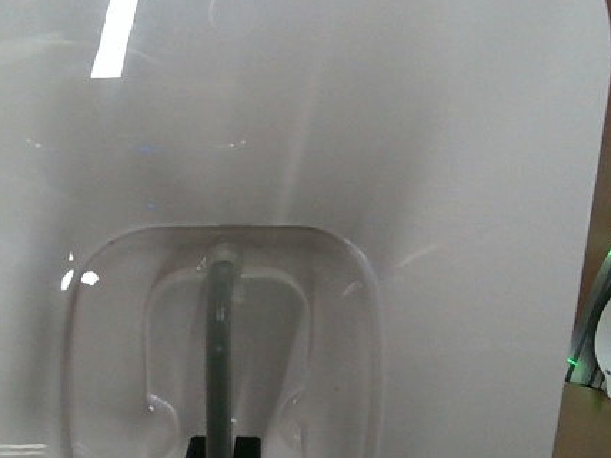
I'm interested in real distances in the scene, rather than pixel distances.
Question: How far does pixel x=361, y=273 sit from pixel x=107, y=455?
Answer: 9.4 cm

Question: 8 cm — is pixel x=396, y=270 closer than that to the camera? Yes or no?
Answer: no

Question: What's the camera depth reading for pixel x=380, y=387?
Answer: 16.8 cm

Question: What's the z-distance of pixel x=137, y=364 from the camera?
Answer: 15.5 cm

Question: How far does pixel x=361, y=273 lie from the point of view of this shot?
Answer: 16.5 cm

Question: Compute the depth of pixel x=107, y=455 in camera coordinates.
Answer: 15.8 cm

Question: Compute the depth of pixel x=172, y=120 in camera coordinates.
Answer: 14.7 cm

Question: distance from pixel x=396, y=270 to pixel x=137, y=364?
Answer: 8.1 cm

